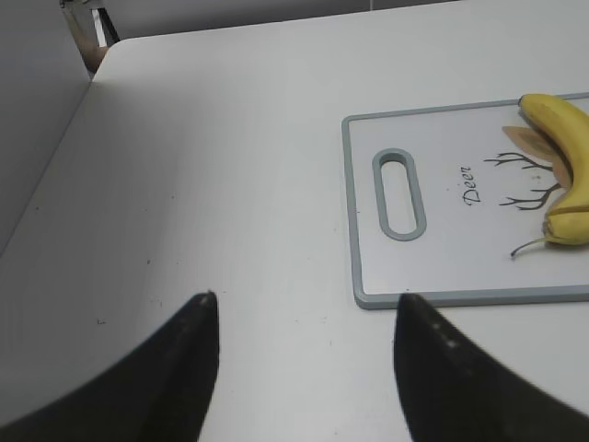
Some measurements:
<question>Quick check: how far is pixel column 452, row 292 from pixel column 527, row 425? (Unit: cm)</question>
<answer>~29.9 cm</answer>
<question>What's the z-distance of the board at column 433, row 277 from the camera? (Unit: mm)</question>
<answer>~358 mm</answer>
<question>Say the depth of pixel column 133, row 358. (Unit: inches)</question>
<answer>~3.4 in</answer>
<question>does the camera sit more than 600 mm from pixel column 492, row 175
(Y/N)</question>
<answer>N</answer>
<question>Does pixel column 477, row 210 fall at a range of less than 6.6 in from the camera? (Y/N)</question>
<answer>N</answer>
